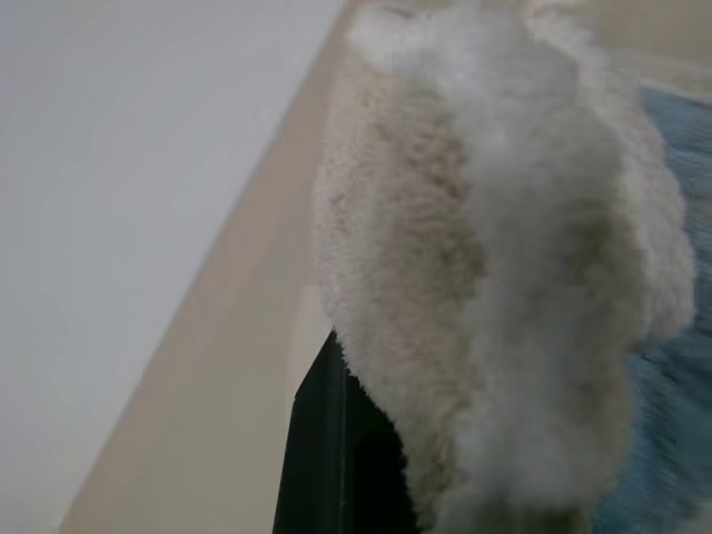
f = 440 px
Seen from the camera, the point at (531, 224) lies at a depth of 6.8 cm.
The point at (367, 372) is at a depth of 6.1 cm.
The estimated depth of the point at (501, 179) from the camera is 6.7 cm.
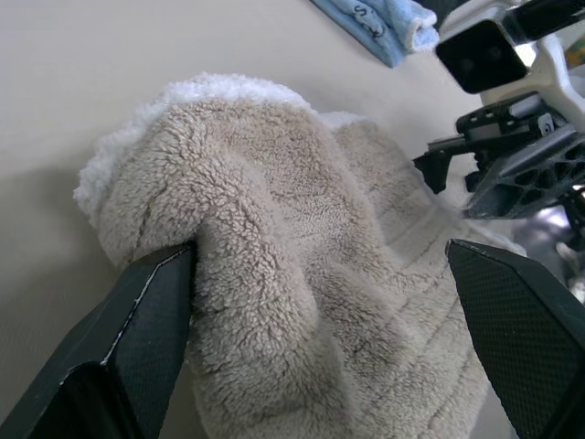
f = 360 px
Seen from the camera, the towel seen at (301, 275) lies at a depth of 9.3 cm.
The point at (378, 78) is at a depth of 39.0 cm.
The estimated depth of the point at (141, 352) from the camera is 6.5 cm.
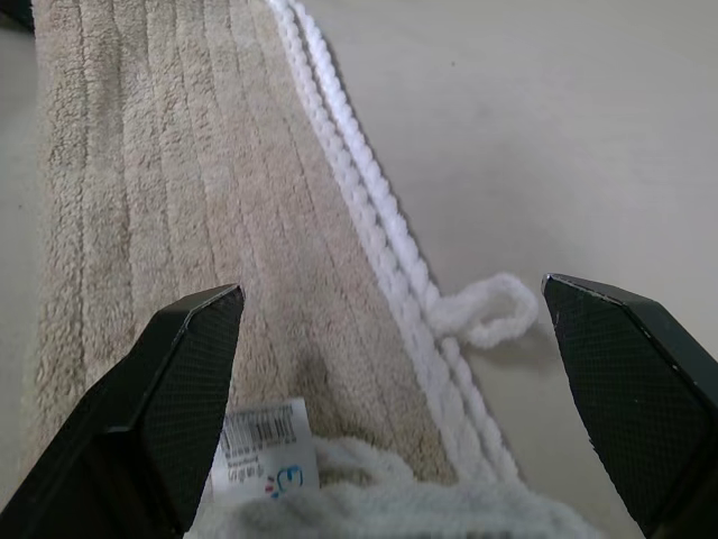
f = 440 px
Seen from the camera, the small white label seen at (265, 447) lies at a depth of 10.4 cm.
The point at (673, 355) is at a depth of 6.3 cm.
The estimated depth of the point at (351, 381) from the camera is 12.2 cm.
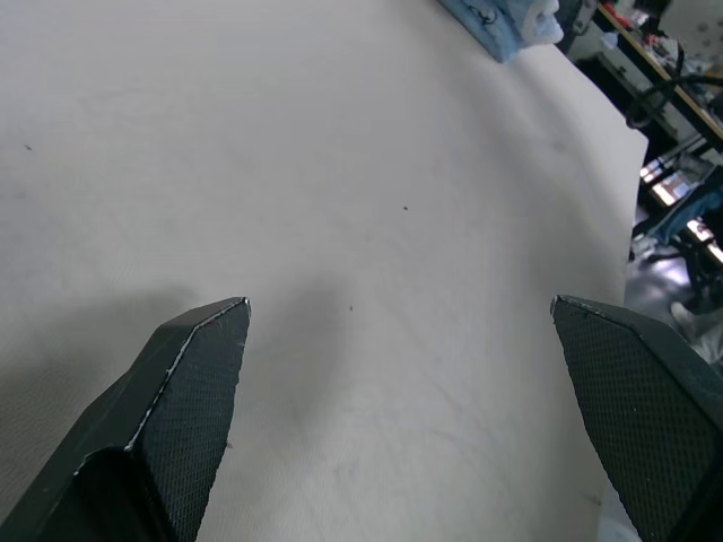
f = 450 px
Seen from the camera, the light blue towel seen at (496, 22) lies at a depth of 40.7 cm.
The point at (540, 230) is at a depth of 27.1 cm.
The estimated depth of the point at (214, 201) from the camera is 13.9 cm.
